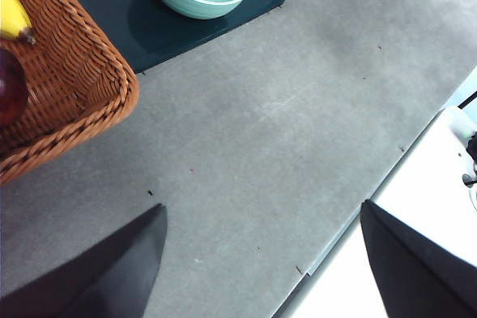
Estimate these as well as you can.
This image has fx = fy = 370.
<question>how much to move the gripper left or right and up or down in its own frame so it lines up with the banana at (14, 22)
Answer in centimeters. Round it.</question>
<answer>To center the banana at (14, 22) on the tool axis, the gripper moves 20 cm to the left and 4 cm up.</answer>
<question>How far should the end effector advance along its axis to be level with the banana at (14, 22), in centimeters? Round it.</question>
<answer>The gripper's remaining advance to be level with the banana at (14, 22) is 20 cm.</answer>
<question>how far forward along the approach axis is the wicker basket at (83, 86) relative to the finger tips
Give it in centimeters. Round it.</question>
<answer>The gripper's remaining advance to be level with the wicker basket at (83, 86) is 21 cm.</answer>
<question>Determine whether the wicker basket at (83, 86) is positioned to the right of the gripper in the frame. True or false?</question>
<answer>false</answer>
